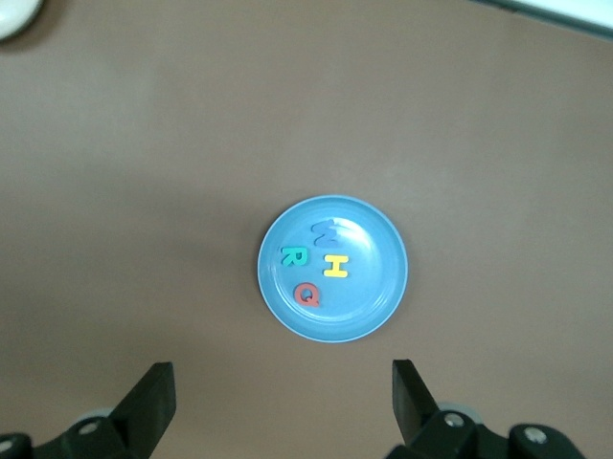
For the fingers to line up with the blue plate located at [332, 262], the hand should shift 1.8 in right.
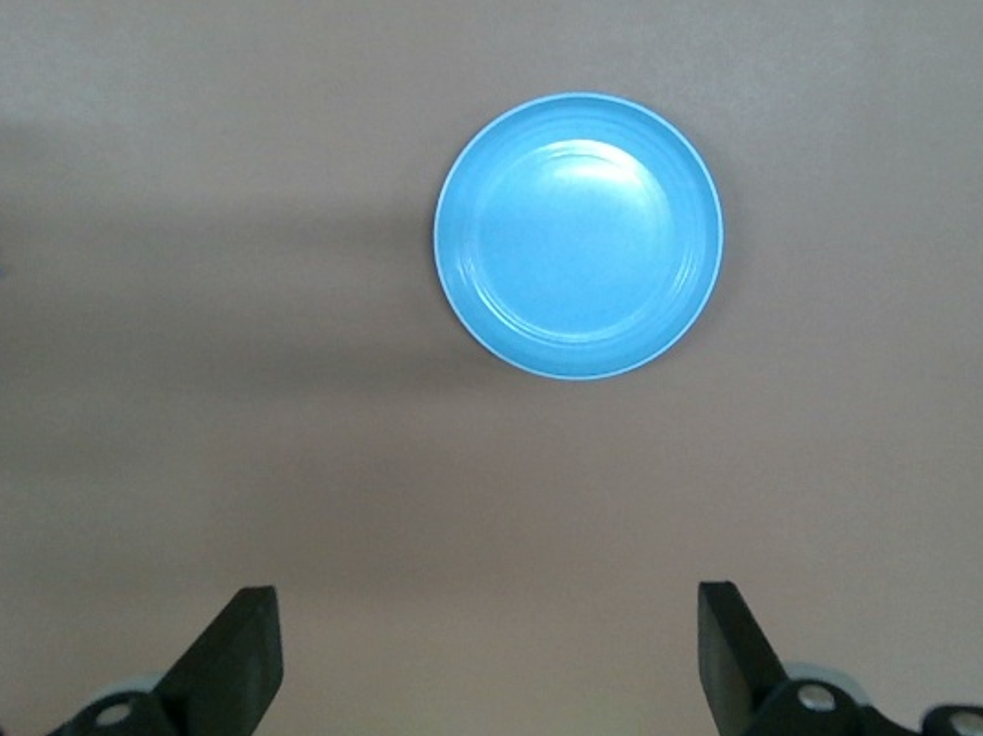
For the fingers to line up with the blue plate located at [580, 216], the hand should shift 1.7 in right.
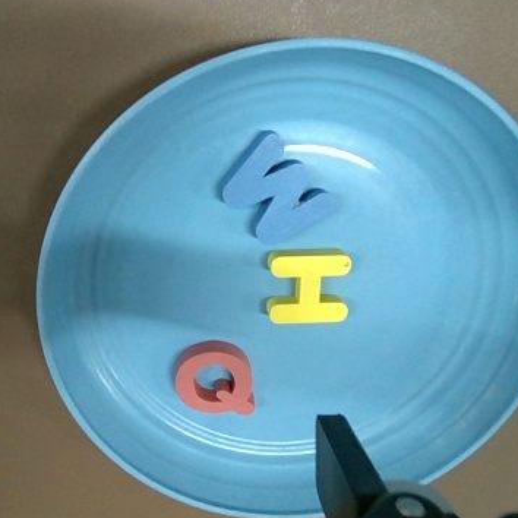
For the fingers to line up with the blue plate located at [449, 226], the hand should shift 4.5 in right.
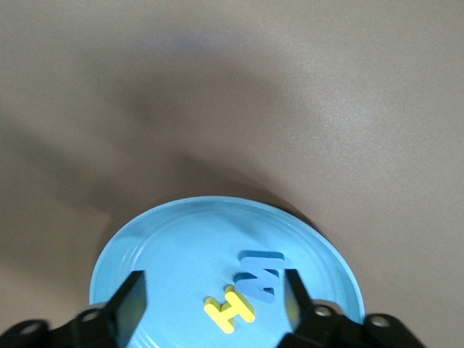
For the fingers to line up with the blue plate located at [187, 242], the hand should shift 0.9 in left.
